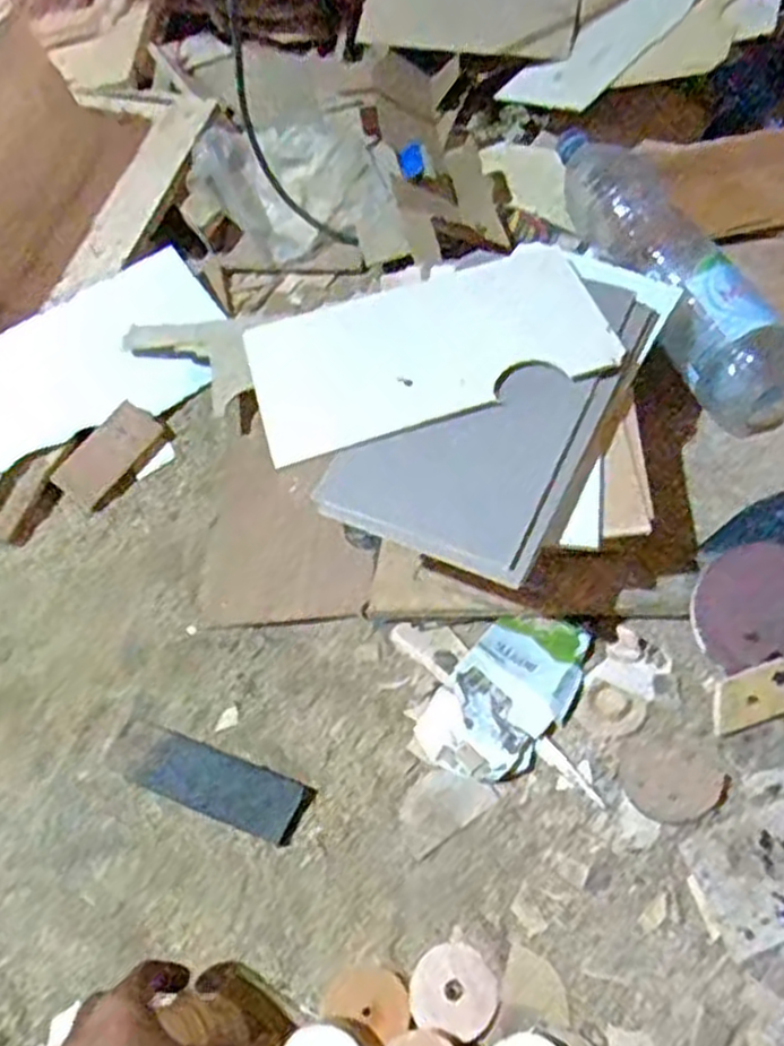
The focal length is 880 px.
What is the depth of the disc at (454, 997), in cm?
51.8
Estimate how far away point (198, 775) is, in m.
0.60
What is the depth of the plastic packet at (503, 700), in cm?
61.9
